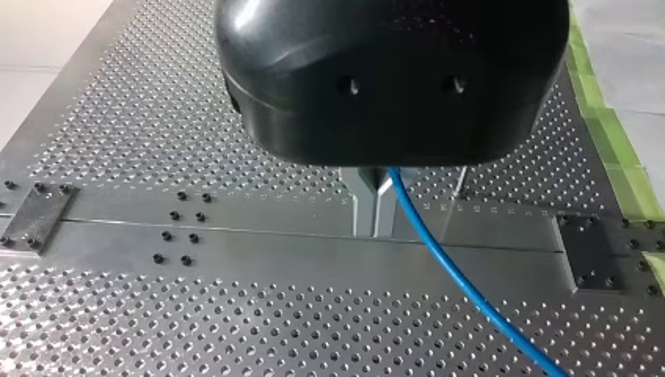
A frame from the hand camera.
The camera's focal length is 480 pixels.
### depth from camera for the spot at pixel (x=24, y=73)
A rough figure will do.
About 74 centimeters from the camera.

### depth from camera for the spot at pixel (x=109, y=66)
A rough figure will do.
About 74 centimeters from the camera.

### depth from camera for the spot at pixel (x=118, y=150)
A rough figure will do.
About 63 centimeters from the camera.

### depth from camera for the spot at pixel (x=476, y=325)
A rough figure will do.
About 48 centimeters from the camera.

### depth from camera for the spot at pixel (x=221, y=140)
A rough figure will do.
About 64 centimeters from the camera.

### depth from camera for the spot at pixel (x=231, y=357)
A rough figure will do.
About 45 centimeters from the camera.

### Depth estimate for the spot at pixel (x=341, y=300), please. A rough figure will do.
The depth is 50 centimeters.

